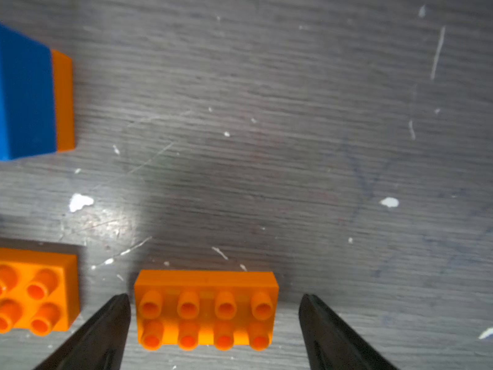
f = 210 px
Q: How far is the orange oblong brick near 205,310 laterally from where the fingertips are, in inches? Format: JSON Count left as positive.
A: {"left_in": 0.3}
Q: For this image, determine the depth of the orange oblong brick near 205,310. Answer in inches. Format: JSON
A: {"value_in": 3.5}
